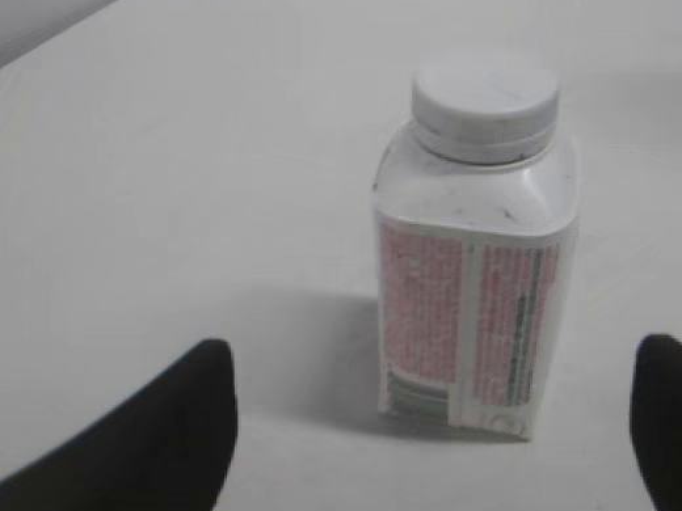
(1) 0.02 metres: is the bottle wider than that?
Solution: yep
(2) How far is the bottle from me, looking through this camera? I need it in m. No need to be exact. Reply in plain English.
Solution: 0.17 metres from the camera.
